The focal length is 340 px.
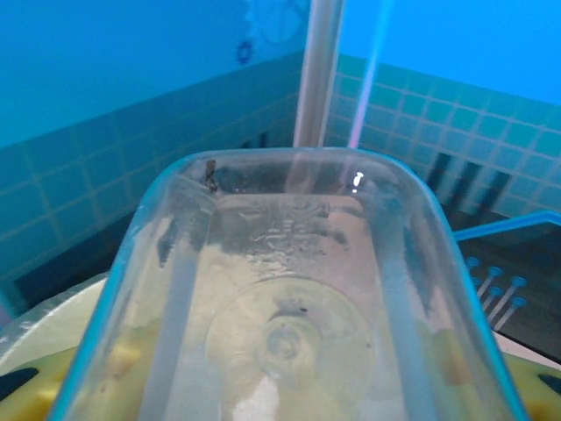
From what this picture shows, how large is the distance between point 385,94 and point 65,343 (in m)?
0.516

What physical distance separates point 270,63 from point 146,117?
21.0 cm

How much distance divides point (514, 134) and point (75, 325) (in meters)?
0.564

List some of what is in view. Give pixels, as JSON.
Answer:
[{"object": "clear bottle", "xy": [285, 290]}]

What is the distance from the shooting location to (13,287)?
0.283 meters

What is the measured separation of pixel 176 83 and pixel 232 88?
9.2 cm

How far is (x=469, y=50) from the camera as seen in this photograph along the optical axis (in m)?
0.450

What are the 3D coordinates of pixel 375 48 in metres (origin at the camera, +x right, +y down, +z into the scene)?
(0.143, -0.242, 0.509)

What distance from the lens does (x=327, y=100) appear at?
587mm

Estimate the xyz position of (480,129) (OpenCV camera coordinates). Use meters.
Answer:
(0.289, -0.116, 0.488)

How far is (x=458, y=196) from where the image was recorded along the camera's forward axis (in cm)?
55.3

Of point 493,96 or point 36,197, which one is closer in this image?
point 36,197

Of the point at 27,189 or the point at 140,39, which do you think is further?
the point at 140,39

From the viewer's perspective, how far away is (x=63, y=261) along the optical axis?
0.314m

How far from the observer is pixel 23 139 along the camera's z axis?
0.800 feet

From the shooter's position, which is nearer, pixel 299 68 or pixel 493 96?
pixel 493 96

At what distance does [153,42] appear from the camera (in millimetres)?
302

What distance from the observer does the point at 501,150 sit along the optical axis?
487 millimetres
